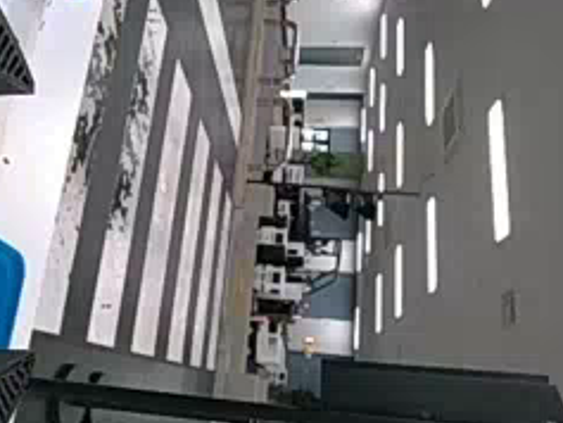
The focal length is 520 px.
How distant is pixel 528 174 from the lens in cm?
420.6

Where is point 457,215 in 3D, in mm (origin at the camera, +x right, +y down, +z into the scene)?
(1893, 43, 5944)

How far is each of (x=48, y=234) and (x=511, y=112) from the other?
180.91 inches

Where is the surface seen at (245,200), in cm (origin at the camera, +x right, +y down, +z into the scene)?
(-54.5, -15.2, 751.1)

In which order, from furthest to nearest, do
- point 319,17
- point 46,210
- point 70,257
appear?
point 319,17 → point 70,257 → point 46,210

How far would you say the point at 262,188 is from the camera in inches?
298.51

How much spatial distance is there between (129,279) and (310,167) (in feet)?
16.095

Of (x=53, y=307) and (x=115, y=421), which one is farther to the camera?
(x=115, y=421)

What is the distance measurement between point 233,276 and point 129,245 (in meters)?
4.442

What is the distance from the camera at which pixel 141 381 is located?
11.501ft

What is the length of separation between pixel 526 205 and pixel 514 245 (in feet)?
1.202

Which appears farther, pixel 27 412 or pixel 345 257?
pixel 345 257

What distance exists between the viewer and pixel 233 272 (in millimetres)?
7495

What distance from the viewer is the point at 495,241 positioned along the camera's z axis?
15.714 ft

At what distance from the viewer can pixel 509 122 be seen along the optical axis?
4.664 metres

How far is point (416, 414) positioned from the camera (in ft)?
5.270

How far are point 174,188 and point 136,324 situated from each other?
3.973 feet

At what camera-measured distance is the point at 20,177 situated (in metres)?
0.595

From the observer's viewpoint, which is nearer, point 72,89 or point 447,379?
point 72,89

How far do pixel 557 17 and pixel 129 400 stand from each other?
3.893m

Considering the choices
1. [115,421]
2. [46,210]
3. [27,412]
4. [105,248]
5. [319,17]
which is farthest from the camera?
[319,17]

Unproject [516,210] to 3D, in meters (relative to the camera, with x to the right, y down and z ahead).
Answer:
(1.854, -0.006, 4.391)

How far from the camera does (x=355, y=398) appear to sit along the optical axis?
64.64 inches
